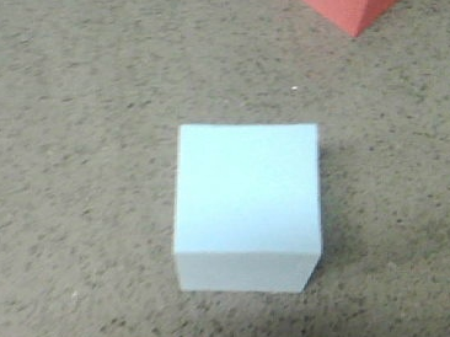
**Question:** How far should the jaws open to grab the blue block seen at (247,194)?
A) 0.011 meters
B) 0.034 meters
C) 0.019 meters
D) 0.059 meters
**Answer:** D) 0.059 meters

